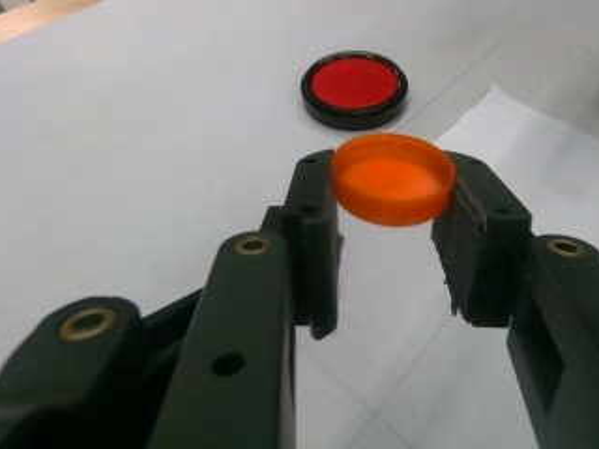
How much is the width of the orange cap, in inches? about 1.2 inches
